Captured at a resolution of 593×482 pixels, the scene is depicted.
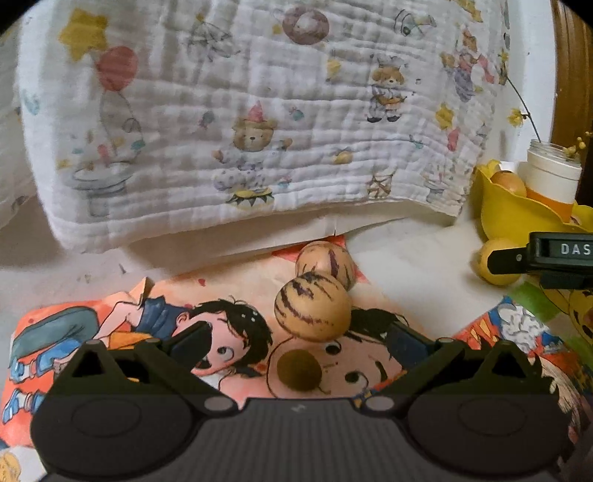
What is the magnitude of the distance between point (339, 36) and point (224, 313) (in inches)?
9.58

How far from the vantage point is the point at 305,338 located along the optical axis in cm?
18.4

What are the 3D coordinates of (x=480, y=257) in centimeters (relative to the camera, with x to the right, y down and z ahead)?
(19.9, 0.1, 25.5)

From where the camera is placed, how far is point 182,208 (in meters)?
0.16

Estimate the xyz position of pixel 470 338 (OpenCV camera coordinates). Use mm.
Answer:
(145, 70, 193)

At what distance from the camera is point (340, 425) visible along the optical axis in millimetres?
52

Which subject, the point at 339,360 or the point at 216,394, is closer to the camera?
the point at 216,394

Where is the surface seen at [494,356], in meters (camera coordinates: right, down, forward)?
(0.065, 0.033, 0.070)

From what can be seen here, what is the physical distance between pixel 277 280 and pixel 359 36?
228mm

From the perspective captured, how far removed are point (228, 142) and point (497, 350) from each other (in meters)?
0.18

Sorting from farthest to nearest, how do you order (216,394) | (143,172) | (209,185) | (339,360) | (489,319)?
(489,319), (339,360), (209,185), (143,172), (216,394)

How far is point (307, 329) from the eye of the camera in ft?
0.59

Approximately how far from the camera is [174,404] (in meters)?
0.05

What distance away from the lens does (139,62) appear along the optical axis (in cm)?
10.0

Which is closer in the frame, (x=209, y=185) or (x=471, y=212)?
(x=209, y=185)

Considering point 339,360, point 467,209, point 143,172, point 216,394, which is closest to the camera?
point 216,394

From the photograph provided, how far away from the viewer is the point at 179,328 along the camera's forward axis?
8.03 inches

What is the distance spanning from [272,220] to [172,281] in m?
0.11

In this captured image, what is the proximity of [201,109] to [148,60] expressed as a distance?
4.8 centimetres

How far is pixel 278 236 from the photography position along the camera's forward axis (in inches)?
9.41

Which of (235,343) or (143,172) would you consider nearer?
(143,172)

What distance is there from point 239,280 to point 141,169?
0.14m

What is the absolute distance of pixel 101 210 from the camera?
11.7 centimetres
